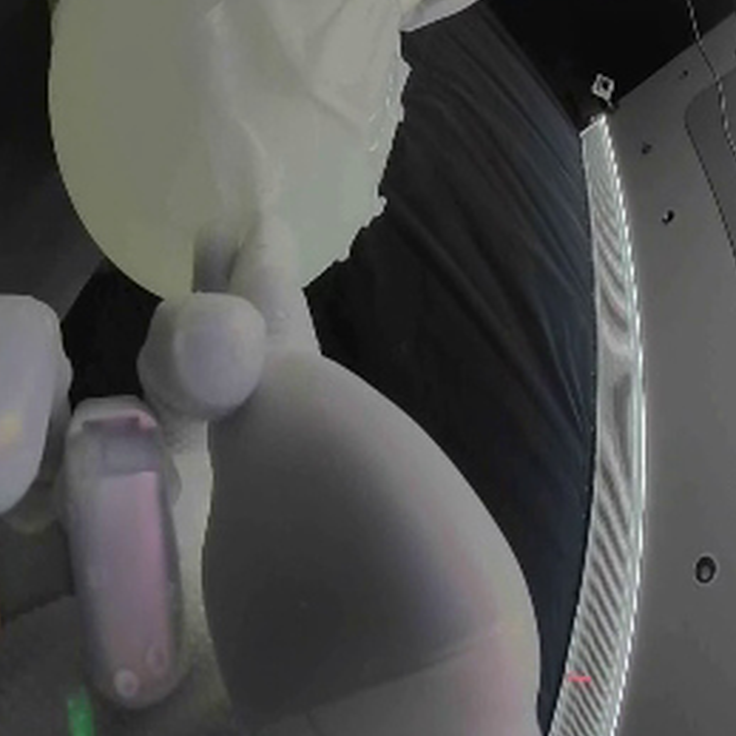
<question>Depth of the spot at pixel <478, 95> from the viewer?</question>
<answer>approximately 61.5 inches</answer>
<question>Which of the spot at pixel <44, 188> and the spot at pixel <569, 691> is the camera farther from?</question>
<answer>the spot at pixel <569, 691></answer>
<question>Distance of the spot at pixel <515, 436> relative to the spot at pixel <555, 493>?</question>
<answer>approximately 11.2 inches</answer>
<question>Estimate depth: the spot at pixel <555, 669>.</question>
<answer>approximately 45.0 inches</answer>
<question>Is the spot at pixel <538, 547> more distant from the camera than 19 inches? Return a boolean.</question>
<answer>true</answer>
